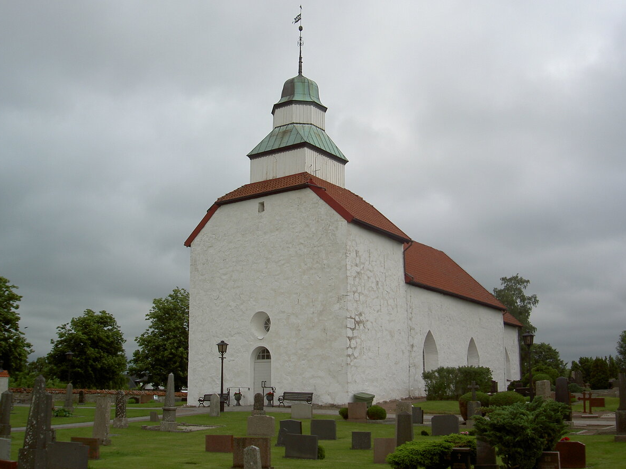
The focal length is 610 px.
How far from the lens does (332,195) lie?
24921 mm

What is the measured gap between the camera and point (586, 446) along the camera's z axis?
496 inches

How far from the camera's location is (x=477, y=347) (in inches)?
1326

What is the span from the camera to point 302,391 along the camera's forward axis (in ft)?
75.1

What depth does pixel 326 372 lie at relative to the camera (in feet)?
73.9

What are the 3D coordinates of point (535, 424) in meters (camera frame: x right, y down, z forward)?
(3.42, 2.92, 9.32)

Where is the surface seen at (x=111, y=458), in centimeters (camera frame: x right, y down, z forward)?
(-399, 443, 1200)

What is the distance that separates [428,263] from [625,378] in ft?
64.9

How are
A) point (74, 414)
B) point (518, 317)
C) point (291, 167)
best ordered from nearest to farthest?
point (74, 414) → point (291, 167) → point (518, 317)

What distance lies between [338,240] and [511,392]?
329 inches

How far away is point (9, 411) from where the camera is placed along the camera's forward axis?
48.2 feet

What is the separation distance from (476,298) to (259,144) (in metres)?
15.1

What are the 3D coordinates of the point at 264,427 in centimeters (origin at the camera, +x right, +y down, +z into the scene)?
(-111, 445, 1395)

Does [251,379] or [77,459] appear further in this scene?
[251,379]

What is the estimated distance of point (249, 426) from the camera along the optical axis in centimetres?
1404

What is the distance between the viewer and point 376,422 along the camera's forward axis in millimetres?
18288

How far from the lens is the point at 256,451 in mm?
8838

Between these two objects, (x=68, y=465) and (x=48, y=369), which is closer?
(x=68, y=465)

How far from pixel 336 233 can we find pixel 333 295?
2.42 meters

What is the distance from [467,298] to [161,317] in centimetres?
2177

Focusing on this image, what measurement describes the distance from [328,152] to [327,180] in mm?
1267

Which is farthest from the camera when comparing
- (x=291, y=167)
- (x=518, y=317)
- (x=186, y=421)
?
(x=518, y=317)

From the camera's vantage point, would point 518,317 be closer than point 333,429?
No
